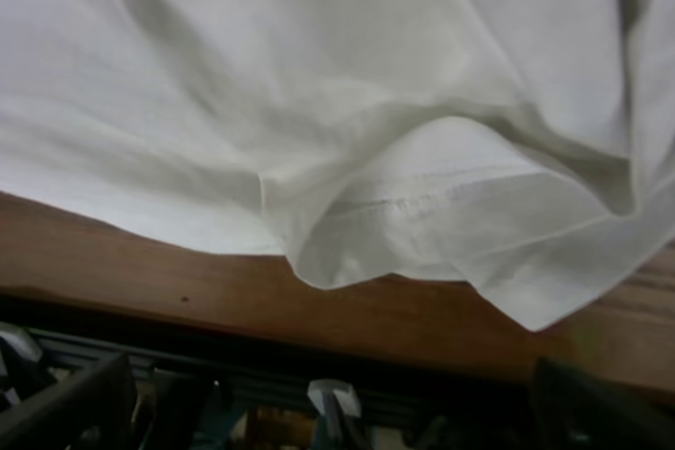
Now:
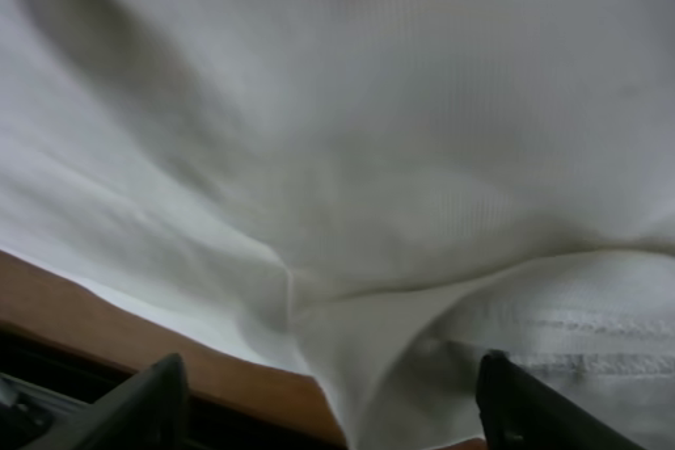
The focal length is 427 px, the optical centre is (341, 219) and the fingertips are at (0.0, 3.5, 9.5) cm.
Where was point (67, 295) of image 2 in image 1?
[87, 243]
